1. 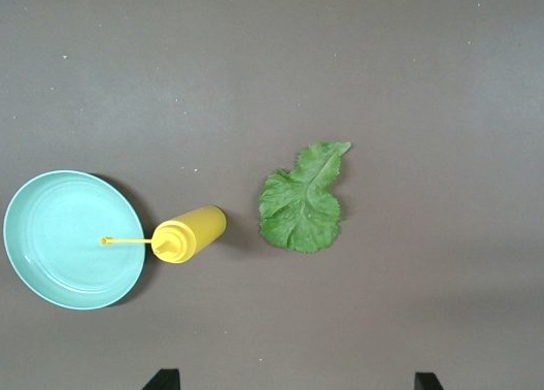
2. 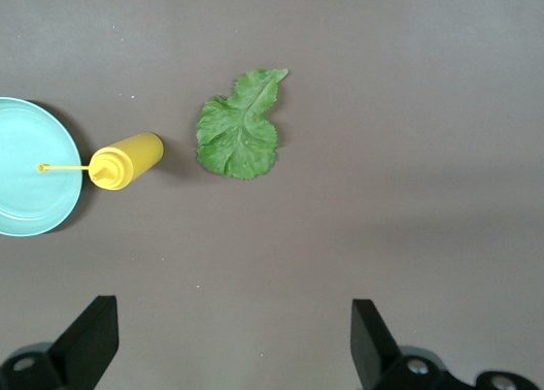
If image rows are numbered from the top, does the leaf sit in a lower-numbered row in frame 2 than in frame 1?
yes
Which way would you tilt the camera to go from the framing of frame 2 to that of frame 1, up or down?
up
